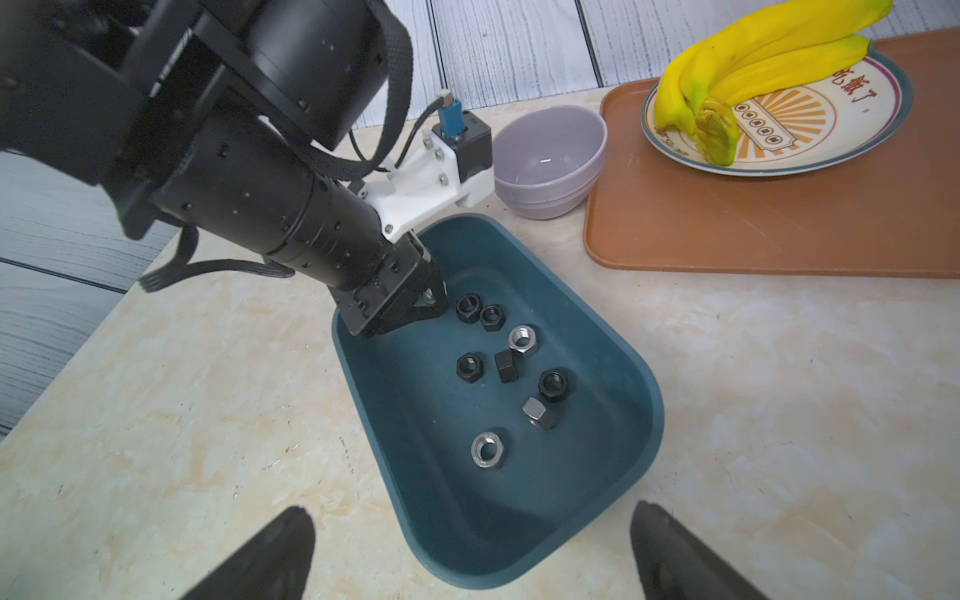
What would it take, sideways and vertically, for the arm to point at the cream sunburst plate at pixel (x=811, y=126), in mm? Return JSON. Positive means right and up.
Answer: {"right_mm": 293, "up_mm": 98}
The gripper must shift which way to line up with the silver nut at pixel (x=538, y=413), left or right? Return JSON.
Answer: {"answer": "right"}
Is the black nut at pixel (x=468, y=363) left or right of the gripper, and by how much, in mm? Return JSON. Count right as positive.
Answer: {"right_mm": -6}
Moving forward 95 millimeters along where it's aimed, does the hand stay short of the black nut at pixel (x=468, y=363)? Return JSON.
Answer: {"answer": true}
